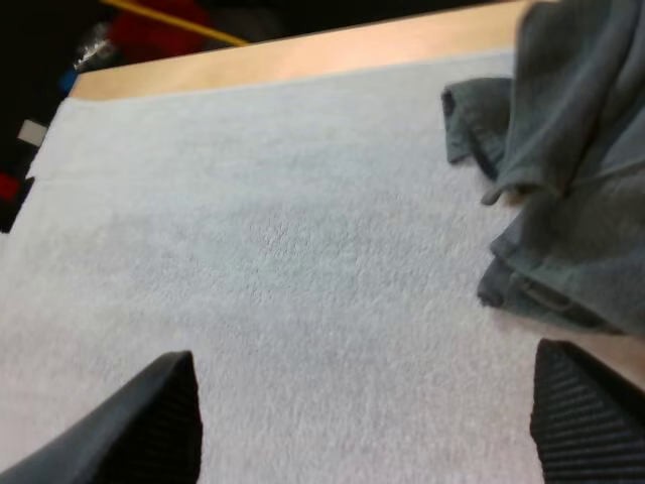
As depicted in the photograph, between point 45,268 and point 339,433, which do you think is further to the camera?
point 45,268

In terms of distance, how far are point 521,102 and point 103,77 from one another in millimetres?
547

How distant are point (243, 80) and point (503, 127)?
0.308 metres

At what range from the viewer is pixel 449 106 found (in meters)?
0.459

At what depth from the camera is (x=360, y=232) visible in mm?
471

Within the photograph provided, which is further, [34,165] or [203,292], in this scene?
[34,165]

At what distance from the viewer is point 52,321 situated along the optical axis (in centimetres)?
59.6

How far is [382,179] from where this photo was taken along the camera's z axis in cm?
48.4

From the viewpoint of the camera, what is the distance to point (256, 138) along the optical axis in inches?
22.91

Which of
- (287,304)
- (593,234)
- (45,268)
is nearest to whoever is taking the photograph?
(593,234)

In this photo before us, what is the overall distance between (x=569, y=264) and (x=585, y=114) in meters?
0.088

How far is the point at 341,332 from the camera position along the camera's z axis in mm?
439

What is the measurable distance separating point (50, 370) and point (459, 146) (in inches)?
16.23

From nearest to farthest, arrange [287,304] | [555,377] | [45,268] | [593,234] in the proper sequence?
[555,377] → [593,234] → [287,304] → [45,268]

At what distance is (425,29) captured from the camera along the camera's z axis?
52.3cm

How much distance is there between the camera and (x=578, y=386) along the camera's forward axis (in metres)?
0.096

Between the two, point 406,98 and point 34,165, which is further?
point 34,165

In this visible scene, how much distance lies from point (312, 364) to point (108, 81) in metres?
0.499

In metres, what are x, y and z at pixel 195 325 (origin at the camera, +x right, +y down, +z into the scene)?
(-0.112, 0.061, 0.509)

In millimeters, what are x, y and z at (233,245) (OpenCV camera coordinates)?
(-84, -5, 532)

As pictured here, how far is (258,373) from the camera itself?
1.500 ft

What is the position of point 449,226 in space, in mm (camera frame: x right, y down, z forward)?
(85, -18, 435)

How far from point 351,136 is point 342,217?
0.080m
